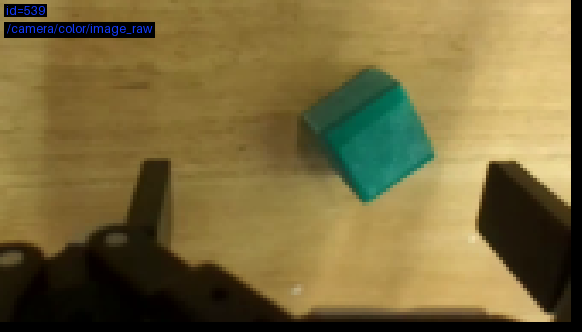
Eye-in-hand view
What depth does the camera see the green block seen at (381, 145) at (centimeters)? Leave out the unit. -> 20.6
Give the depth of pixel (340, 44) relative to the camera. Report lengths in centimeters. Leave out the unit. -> 21.3
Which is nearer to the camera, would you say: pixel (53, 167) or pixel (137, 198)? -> pixel (137, 198)
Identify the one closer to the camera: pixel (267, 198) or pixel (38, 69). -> pixel (38, 69)
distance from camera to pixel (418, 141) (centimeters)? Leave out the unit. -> 21.0
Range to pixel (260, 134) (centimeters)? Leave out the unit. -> 21.8
